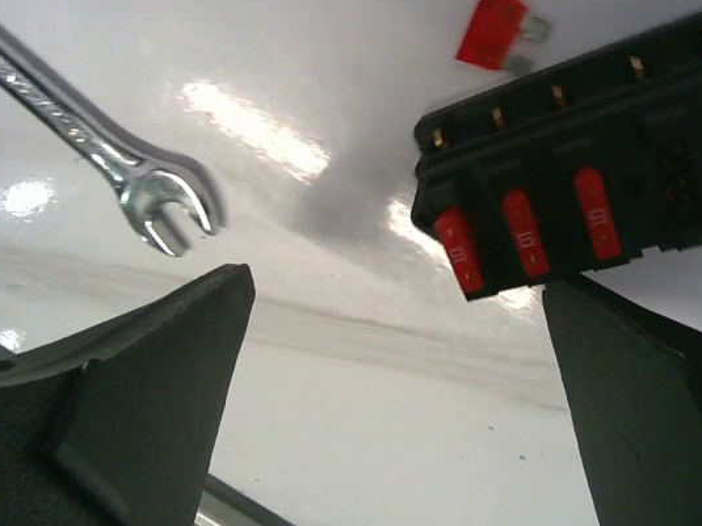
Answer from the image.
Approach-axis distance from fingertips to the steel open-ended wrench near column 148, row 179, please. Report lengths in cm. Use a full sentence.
The forward offset of the steel open-ended wrench near column 148, row 179 from the gripper's fingertips along the gripper's axis is 3.4 centimeters.
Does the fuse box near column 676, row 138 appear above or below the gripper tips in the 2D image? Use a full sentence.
In the 2D image, the fuse box near column 676, row 138 is above the gripper tips.
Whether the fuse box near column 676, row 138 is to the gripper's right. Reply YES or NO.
YES
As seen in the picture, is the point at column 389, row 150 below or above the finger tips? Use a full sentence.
The point at column 389, row 150 appears above the finger tips in the picture.
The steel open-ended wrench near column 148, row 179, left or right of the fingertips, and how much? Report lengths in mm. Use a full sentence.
Taken left-right from the claw, the steel open-ended wrench near column 148, row 179 is located 79 millimeters left.
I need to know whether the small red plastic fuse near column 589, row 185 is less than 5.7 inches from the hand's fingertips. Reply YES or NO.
YES
